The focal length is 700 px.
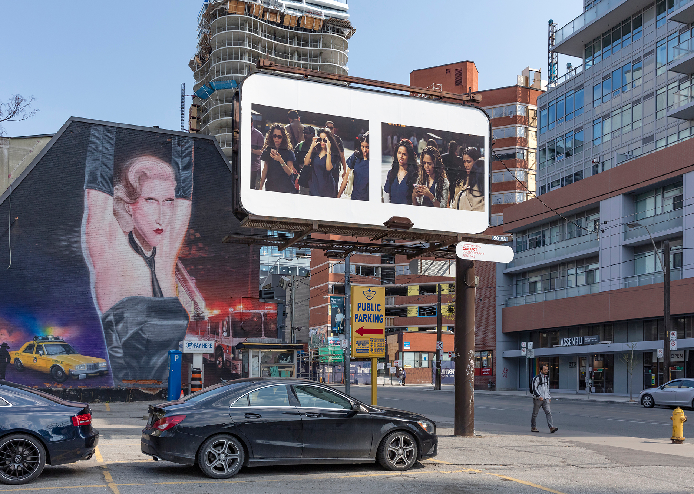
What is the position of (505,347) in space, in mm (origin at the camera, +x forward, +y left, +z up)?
(53594, -12232, -7722)

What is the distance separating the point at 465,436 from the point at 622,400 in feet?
81.6

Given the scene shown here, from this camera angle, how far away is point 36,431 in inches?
349

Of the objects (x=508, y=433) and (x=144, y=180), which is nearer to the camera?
(x=508, y=433)

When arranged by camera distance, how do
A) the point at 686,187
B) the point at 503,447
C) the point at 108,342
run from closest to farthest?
1. the point at 503,447
2. the point at 108,342
3. the point at 686,187

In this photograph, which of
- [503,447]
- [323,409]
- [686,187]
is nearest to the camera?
[323,409]

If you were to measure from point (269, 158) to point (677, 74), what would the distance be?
36209 mm

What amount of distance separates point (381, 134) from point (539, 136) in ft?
145

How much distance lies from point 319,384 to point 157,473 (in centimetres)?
265

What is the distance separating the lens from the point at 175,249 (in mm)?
29891

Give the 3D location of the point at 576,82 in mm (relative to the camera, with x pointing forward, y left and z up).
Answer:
(51438, -16973, 12206)

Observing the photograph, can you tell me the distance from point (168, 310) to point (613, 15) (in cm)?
3564

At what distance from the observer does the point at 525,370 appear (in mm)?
52312

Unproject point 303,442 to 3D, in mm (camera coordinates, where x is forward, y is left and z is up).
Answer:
(9953, 623, -2802)

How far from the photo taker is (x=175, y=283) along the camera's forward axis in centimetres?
2975

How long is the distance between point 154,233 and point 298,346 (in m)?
7.83

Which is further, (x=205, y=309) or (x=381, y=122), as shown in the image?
(x=205, y=309)

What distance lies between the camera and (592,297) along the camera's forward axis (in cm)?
4359

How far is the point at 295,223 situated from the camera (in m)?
13.9

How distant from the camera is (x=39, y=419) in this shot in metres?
8.95

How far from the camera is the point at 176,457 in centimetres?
926

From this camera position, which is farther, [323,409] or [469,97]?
[469,97]

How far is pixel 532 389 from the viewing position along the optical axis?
17.8m
